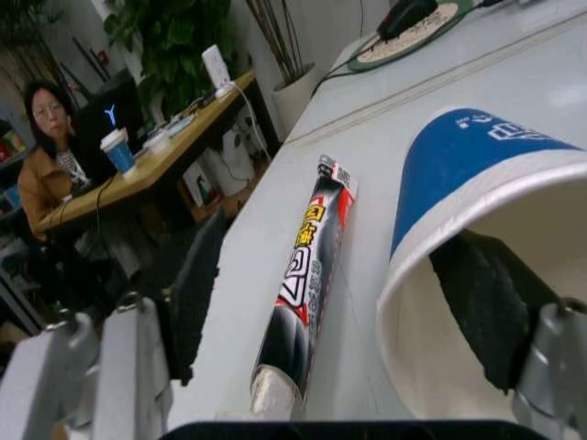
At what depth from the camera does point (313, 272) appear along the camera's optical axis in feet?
0.602

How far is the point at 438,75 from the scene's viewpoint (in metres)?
0.352

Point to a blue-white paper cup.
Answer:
[477, 183]

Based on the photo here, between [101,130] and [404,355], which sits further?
[101,130]

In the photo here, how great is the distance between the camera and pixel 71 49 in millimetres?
2812

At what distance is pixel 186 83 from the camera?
222.4 centimetres

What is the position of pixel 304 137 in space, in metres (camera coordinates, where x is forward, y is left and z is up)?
(0.424, -0.020, 0.088)

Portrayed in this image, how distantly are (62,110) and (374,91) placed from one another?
1.784 m

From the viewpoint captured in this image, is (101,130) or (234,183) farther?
(234,183)

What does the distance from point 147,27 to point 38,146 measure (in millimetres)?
972

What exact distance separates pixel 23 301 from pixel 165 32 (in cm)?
183.7

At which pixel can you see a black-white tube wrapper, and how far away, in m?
(307,266), 0.185 m

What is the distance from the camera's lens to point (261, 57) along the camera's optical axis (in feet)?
8.499

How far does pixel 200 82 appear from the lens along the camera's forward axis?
2215 millimetres

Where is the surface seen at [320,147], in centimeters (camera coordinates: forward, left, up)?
(37.4, -3.7, 6.8)

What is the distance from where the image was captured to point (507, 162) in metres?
0.091

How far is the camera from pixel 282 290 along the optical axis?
0.573 ft

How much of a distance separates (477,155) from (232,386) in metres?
0.164

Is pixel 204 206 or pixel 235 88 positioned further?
pixel 204 206
